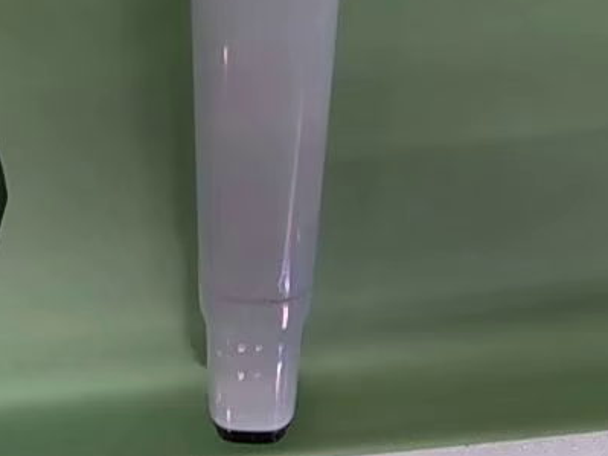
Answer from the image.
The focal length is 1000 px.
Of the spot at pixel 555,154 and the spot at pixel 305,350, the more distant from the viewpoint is the spot at pixel 305,350.
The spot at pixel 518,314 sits 16.0 centimeters from the camera.
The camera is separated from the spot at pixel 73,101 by 13.2 centimeters.
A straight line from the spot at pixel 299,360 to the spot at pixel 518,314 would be 3.7 centimeters long.
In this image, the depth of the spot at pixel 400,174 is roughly 14.1 centimeters.
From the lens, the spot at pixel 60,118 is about 13.4 centimeters away.
